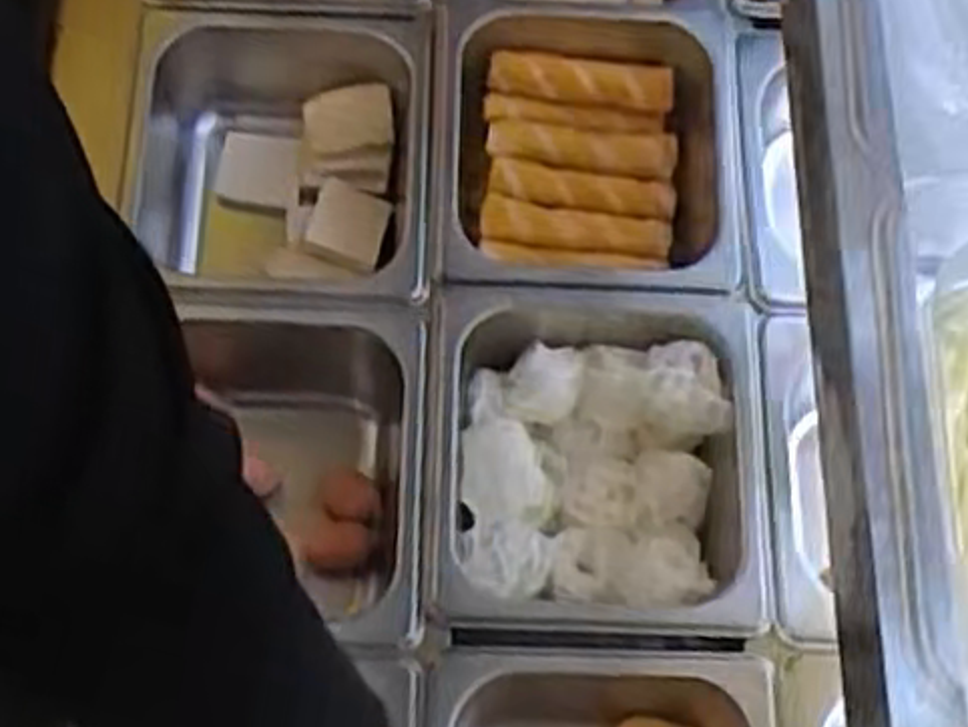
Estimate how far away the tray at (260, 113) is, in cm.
75.4
